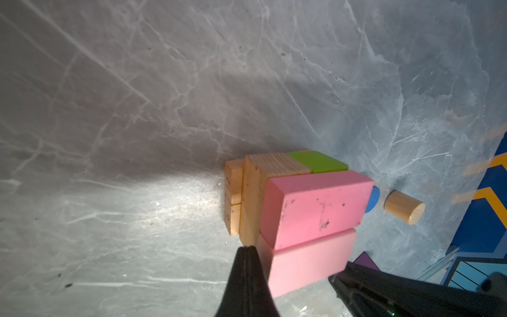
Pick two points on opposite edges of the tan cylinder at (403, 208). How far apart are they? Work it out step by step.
True size ~ 2.9 cm
Edge pixels: (399, 218), (409, 196)
Apparent size = sqrt((409 - 399)**2 + (218 - 196)**2) = 24 px
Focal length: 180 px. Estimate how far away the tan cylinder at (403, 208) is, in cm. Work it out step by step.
Depth = focal length * true size / apparent size = 180 * 2.9 / 24 = 21.8 cm
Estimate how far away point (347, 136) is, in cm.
16.7
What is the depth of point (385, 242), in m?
0.28
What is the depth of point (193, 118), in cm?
10.7
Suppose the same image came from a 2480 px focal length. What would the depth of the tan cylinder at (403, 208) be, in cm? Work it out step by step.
Depth = focal length * true size / apparent size = 2480 * 2.9 / 24 = 299.7 cm
